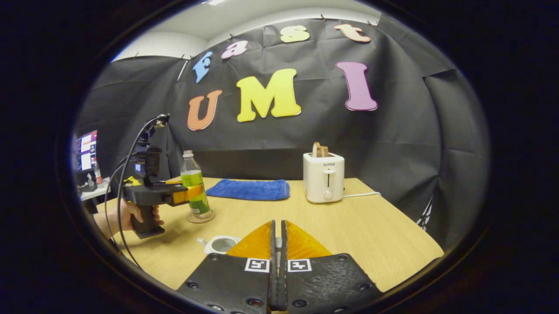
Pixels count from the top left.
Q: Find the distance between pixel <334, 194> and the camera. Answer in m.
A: 0.413 m
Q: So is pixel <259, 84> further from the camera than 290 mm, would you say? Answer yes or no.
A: yes
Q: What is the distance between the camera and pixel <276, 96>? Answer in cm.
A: 64.1 cm
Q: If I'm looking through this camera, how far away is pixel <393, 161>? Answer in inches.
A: 19.8 in
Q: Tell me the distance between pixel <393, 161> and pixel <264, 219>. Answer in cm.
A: 62.6 cm
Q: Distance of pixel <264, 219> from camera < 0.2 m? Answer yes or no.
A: no
